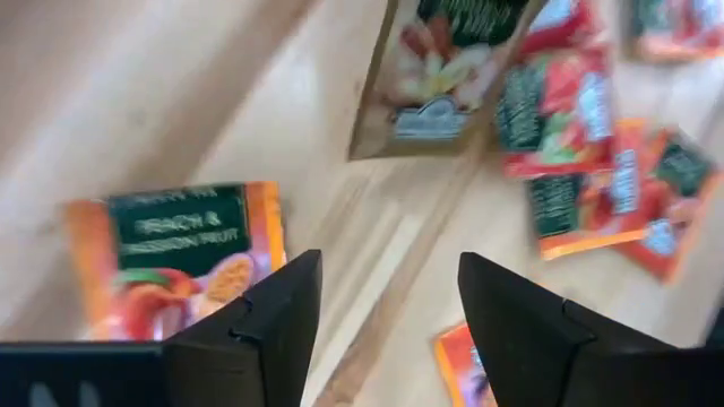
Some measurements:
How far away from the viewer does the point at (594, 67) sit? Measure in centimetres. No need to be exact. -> Approximately 18 cm
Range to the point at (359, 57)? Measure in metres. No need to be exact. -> Approximately 0.14 m
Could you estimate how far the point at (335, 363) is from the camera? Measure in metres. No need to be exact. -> Approximately 0.15 m
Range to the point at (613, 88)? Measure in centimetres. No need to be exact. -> Approximately 19 cm
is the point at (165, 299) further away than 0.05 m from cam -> Yes
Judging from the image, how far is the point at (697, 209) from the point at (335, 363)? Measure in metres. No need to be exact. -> Approximately 0.24 m
